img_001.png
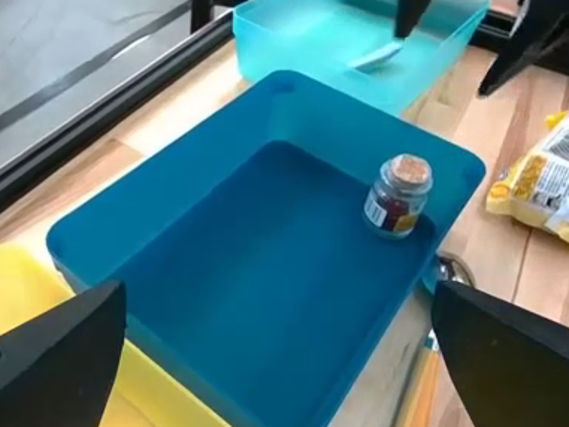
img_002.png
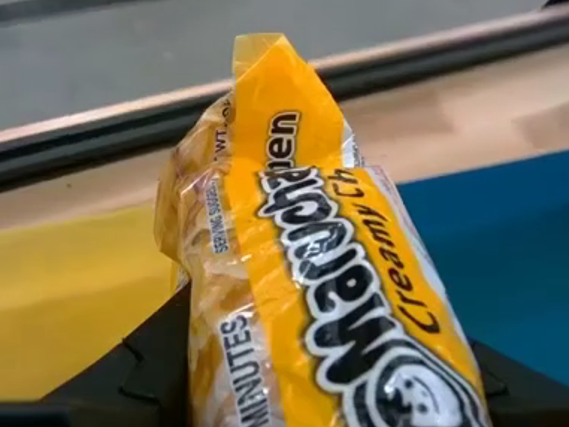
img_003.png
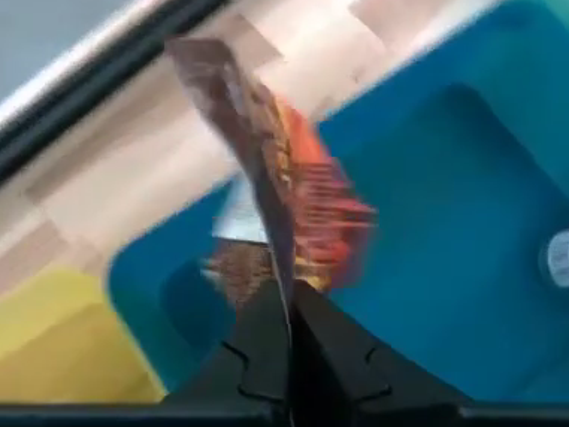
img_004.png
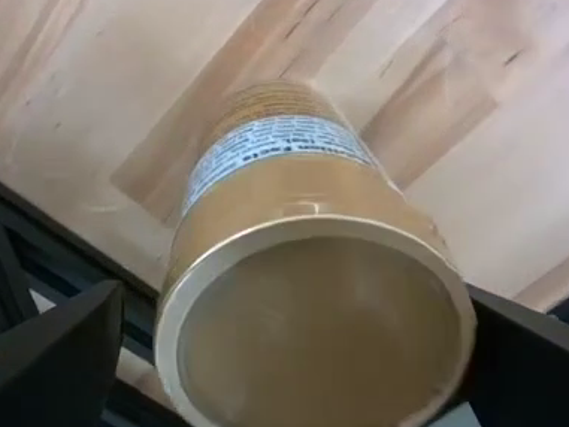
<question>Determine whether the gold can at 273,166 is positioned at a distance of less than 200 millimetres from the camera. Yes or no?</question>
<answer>yes</answer>
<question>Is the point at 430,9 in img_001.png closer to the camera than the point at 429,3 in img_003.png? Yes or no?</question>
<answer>no</answer>
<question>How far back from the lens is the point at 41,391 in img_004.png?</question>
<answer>68 millimetres</answer>
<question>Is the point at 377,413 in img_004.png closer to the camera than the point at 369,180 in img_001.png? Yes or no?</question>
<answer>yes</answer>
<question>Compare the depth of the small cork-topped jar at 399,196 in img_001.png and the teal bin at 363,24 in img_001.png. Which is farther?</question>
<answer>the teal bin</answer>
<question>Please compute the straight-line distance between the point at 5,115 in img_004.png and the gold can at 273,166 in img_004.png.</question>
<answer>130 millimetres</answer>
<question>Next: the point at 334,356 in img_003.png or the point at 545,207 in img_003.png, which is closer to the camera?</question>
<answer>the point at 334,356 in img_003.png</answer>
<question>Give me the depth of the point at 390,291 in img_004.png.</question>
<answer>85 millimetres</answer>
